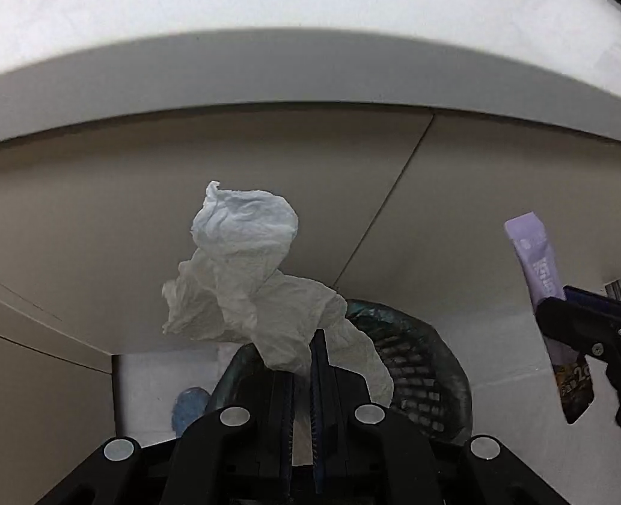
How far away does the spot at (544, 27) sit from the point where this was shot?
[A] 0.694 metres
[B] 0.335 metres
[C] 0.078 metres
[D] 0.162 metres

[D]

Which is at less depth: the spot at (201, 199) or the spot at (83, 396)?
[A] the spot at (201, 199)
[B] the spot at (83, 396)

[A]

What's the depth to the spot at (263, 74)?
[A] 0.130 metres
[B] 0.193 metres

[A]

